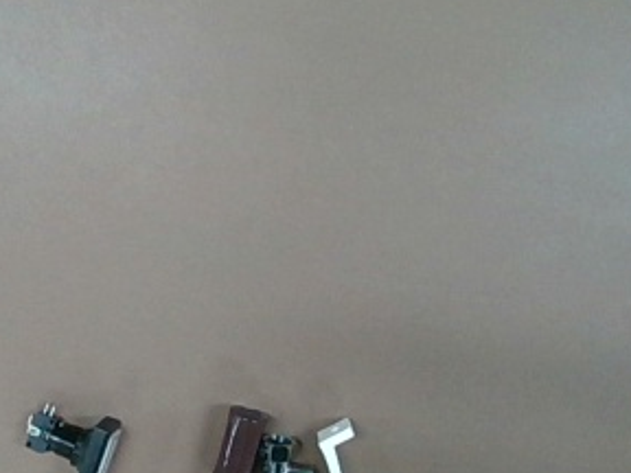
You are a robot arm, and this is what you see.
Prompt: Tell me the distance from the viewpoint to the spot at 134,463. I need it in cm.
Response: 60.6

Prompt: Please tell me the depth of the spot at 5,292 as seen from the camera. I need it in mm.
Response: 585

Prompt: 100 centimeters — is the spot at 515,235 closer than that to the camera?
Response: Yes

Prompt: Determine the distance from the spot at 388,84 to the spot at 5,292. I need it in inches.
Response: 12.1

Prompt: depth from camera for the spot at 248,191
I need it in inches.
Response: 23.8

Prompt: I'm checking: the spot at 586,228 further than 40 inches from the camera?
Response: No

